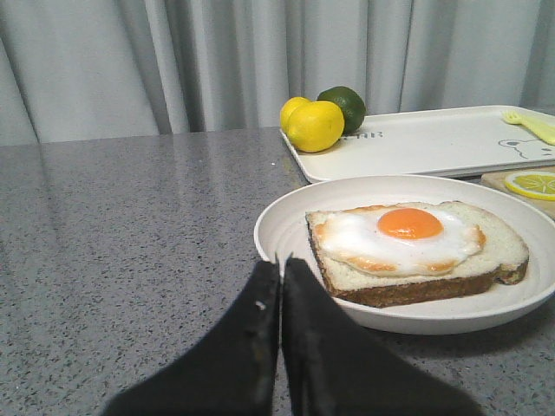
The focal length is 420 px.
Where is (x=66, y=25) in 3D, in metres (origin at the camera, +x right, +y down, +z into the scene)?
(-0.308, -0.237, 0.624)

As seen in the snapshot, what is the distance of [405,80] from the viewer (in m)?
0.721

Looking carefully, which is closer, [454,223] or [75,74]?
[454,223]

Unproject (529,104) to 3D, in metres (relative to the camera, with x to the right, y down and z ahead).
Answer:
(0.444, -0.149, 0.759)

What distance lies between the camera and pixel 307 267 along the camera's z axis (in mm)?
113

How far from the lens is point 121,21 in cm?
63.6

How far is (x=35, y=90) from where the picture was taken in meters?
0.660

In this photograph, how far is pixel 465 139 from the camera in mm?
560

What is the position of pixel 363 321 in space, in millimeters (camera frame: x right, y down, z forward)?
(43, 68, 217)

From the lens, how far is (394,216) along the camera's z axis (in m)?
0.297

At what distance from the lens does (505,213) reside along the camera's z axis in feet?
1.029

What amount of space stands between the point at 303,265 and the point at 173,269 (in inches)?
8.29

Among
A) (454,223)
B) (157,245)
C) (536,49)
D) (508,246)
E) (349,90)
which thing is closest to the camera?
(508,246)

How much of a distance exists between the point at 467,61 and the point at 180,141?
52.0cm

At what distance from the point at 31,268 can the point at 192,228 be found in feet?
0.401

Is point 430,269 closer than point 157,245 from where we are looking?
Yes

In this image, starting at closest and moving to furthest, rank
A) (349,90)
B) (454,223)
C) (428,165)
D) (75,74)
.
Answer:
(454,223)
(428,165)
(349,90)
(75,74)

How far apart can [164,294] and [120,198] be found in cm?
19.5

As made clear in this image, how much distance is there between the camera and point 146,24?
657 mm

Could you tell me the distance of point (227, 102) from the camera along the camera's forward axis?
2.346 feet

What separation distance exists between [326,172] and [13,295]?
310 millimetres

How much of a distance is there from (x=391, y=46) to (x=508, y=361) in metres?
0.579

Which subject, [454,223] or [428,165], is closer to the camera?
[454,223]
